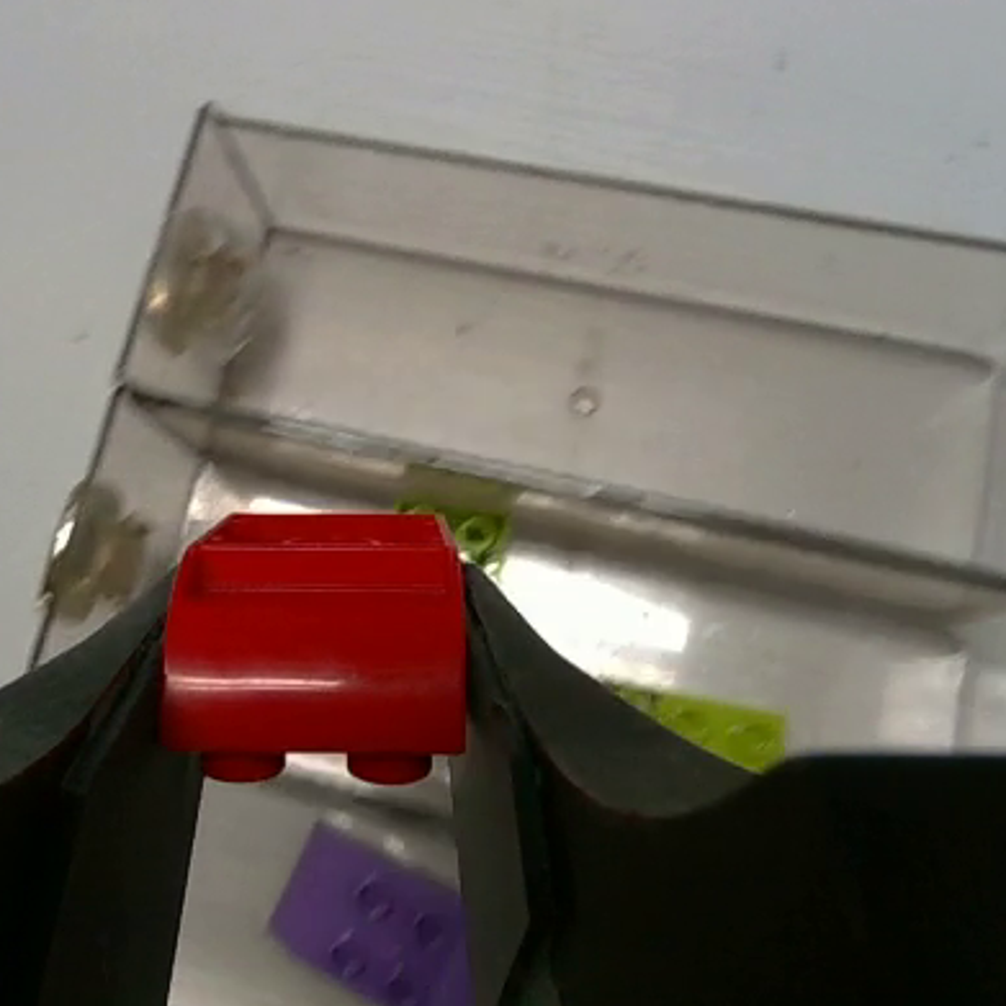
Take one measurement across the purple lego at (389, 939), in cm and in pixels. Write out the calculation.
Actual size ~ 3.2 cm
Endpoints: (362, 994), (422, 874)
Size in the image = sqrt((422 - 362)**2 + (994 - 874)**2) = 134 px
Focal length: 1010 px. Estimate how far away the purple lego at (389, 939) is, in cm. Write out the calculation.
Depth = focal length * actual size / size in the image = 1010 * 3.2 / 134 = 24.1 cm
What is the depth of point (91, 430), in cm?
31.7
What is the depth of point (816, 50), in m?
0.310
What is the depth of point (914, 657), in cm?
26.8
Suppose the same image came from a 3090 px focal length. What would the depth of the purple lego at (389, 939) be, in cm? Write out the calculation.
Depth = focal length * actual size / size in the image = 3090 * 3.2 / 134 = 73.8 cm
